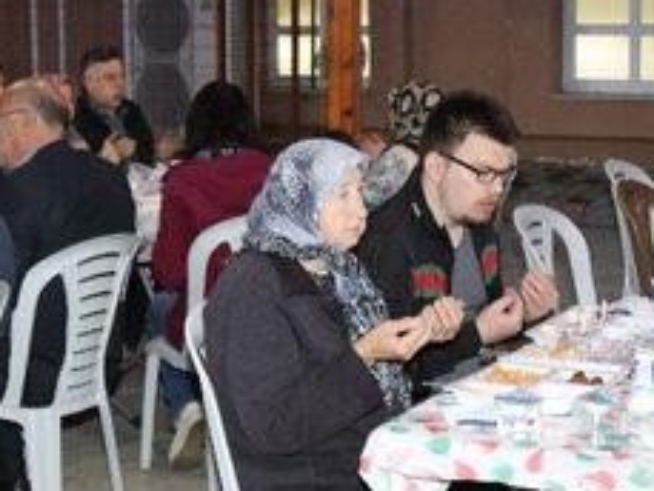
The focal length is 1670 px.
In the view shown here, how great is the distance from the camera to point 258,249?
11.0ft

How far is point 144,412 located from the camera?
231 inches

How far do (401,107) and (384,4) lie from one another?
632cm

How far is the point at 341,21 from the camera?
822 centimetres

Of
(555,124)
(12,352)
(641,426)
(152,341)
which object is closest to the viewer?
(641,426)

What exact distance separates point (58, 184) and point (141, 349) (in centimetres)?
223

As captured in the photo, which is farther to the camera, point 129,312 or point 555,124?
point 555,124

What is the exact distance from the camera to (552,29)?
39.0 ft

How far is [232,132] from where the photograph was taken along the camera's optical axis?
5.87 metres

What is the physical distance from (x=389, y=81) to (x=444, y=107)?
333 inches

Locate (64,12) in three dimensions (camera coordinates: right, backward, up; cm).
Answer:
(-211, -1334, 187)

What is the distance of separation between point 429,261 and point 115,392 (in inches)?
111

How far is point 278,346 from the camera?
10.7 ft

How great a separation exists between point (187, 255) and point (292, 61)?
20.1 feet

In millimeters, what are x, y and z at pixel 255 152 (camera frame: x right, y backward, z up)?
(-249, -5830, 323)

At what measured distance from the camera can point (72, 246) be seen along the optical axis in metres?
4.95

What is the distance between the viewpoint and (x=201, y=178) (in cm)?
559

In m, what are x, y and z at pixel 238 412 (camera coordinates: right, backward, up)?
(-0.18, -3.31, -0.33)

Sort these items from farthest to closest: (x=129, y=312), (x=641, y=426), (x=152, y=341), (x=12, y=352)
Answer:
(x=129, y=312), (x=152, y=341), (x=12, y=352), (x=641, y=426)

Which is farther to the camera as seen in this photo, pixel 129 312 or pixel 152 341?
pixel 129 312

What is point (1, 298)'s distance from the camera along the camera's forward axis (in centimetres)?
427

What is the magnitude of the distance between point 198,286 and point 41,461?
754 millimetres
